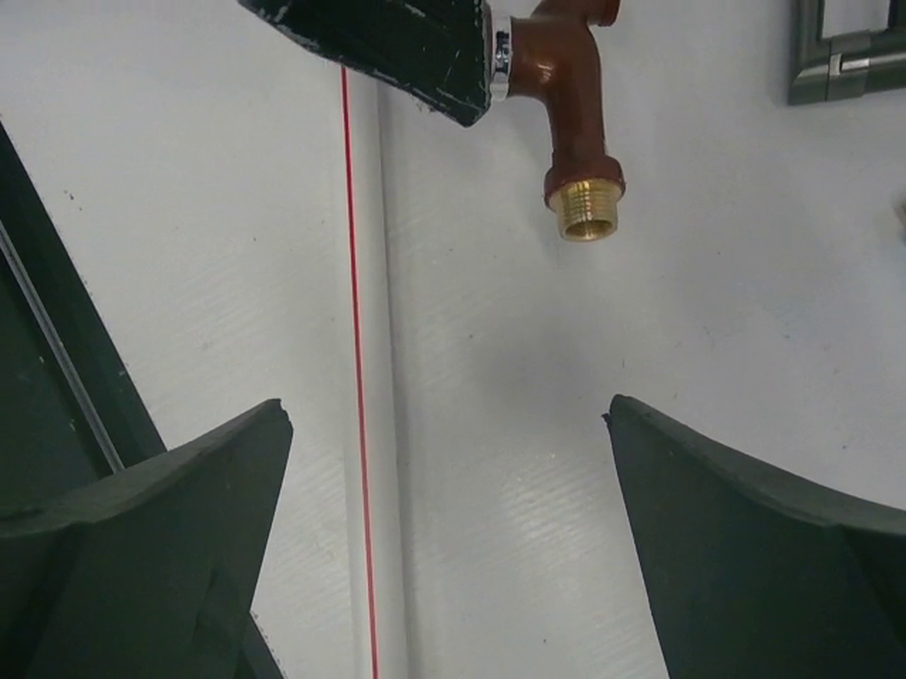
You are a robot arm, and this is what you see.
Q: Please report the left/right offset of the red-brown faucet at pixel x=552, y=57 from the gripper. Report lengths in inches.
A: 1.3in to the right
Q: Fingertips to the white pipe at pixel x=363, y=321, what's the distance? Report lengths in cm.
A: approximately 13.3cm
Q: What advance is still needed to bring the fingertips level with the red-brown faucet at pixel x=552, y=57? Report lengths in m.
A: approximately 0.107m
